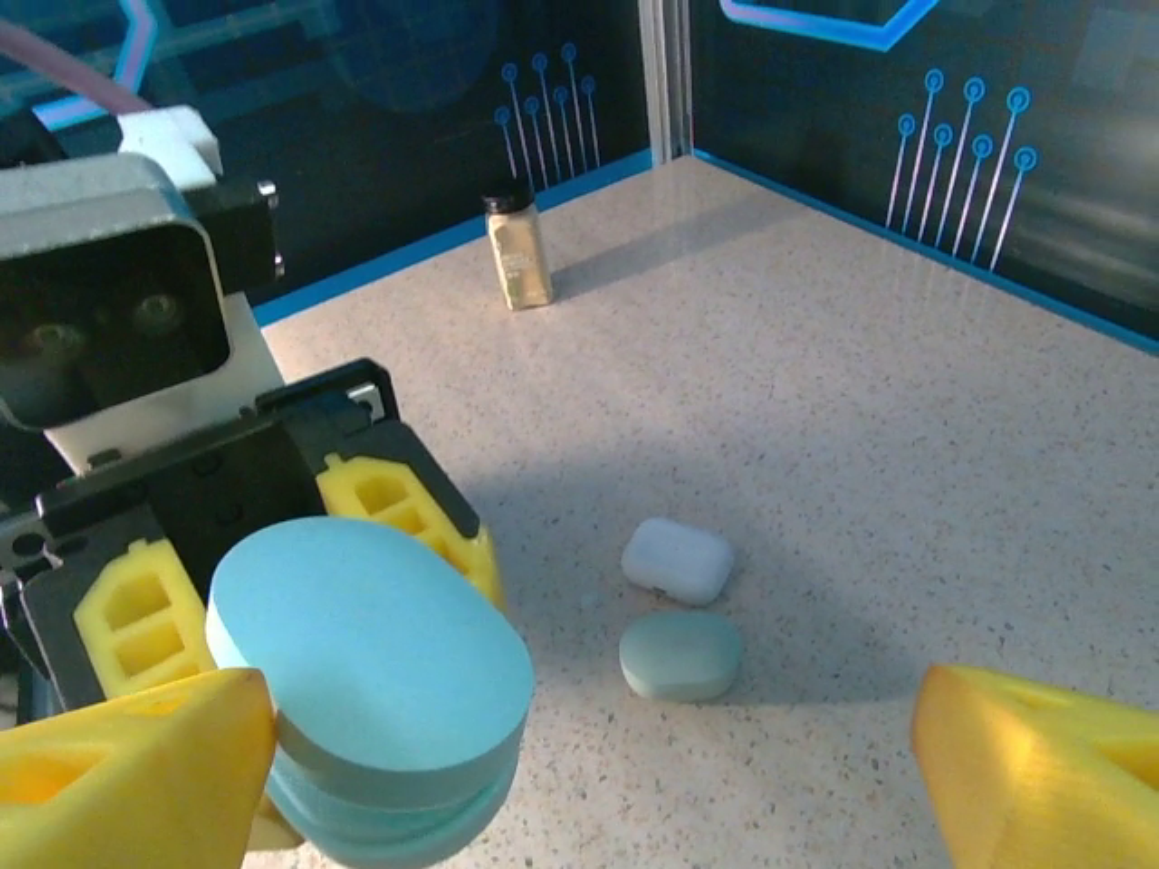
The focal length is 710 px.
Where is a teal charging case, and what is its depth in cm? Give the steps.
Pixel: (401, 678)
Edges: (278, 725), (514, 628)
Span in pixels = sqrt((514 - 278)^2 + (725 - 628)^2) = 255 px
Actual span: about 4.0 cm
Distance from the camera = focal length * actual span / span in pixels = 710 * 4.0 / 255 = 11.1 cm
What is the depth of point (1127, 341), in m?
0.519
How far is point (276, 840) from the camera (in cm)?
12.7
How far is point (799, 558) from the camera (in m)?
0.407
